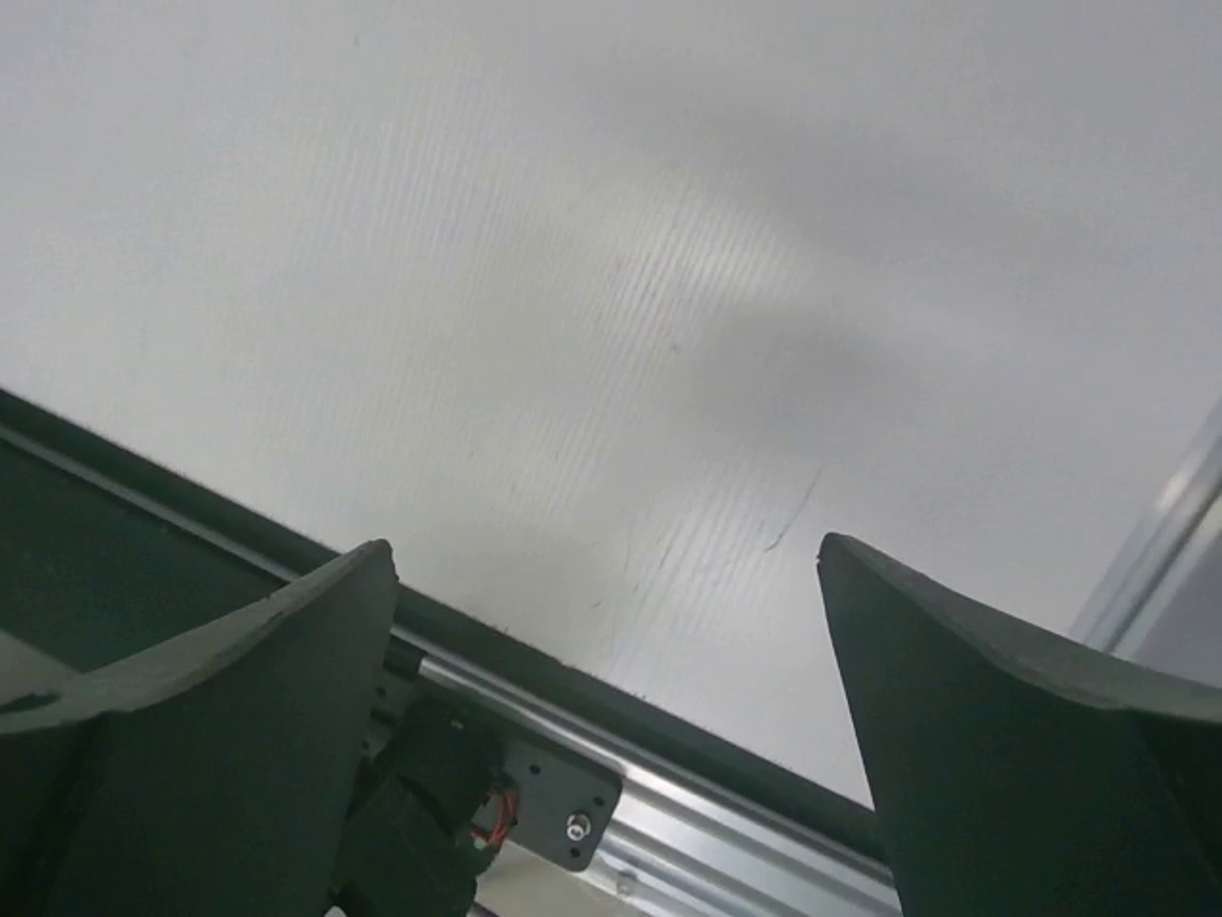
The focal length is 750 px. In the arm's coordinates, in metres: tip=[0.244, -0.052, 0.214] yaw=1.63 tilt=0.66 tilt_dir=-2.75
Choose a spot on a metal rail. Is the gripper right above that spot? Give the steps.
Metal rail: at (631, 767)
Going straight down, the gripper lands at: (725, 388)
Offset right in the picture ≈ -0.046 m
Offset up in the picture ≈ -0.216 m
Picture right, in the arm's axes = (cos(yaw), sin(yaw)) = (cos(1.63), sin(1.63)) = (-0.059, 0.998)
Picture up, in the arm's axes = (-sin(yaw), cos(yaw)) = (-0.998, -0.059)
Move = offset right × picture right + offset up × picture up = -0.046 × (-0.059, 0.998) + (-0.216) × (-0.998, -0.059) = (0.218, -0.033) m
New position = tip + move = (0.244, -0.052) + (0.218, -0.033) = (0.462, -0.085) m
Distance to move = √(0.218² + (-0.033)²) = 0.220 m
Lined up (within 0.02 m)? 0.220 ≥ 0.02, so no
